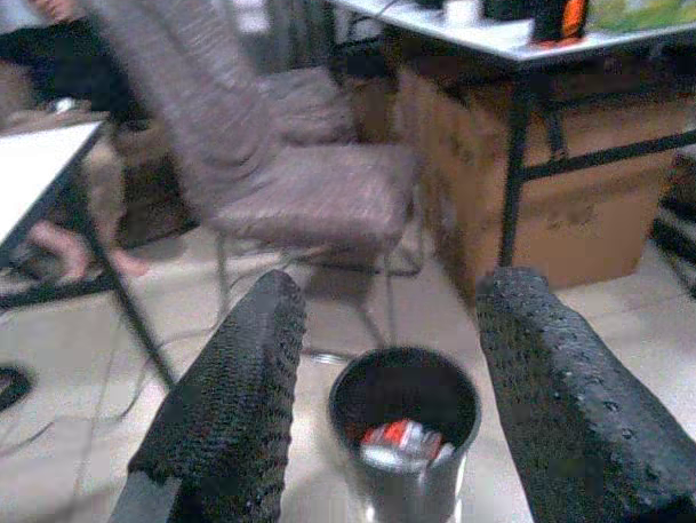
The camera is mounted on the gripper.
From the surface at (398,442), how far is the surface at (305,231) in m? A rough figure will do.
About 0.43 m.
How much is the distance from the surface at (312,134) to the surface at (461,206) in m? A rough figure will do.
About 0.46 m.
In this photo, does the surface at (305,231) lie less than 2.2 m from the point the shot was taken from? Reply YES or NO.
YES.
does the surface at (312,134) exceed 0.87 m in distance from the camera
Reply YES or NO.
YES.
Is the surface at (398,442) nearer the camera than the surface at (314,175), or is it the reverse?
The surface at (398,442).
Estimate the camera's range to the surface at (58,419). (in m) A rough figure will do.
About 1.07 m.
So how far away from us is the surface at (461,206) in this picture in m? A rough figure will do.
About 1.14 m.
